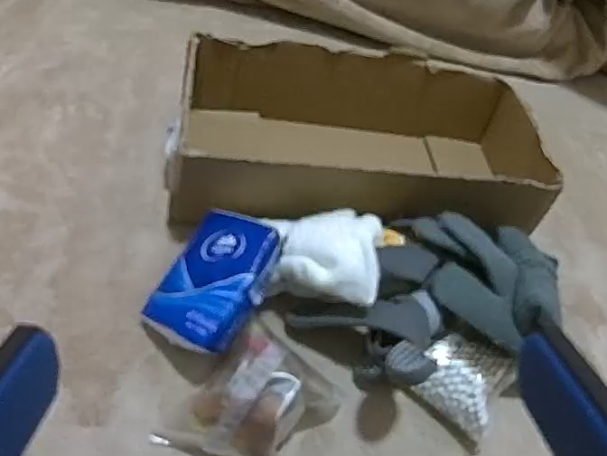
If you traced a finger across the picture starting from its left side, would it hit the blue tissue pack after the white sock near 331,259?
No
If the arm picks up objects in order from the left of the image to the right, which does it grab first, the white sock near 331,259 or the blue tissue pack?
The blue tissue pack
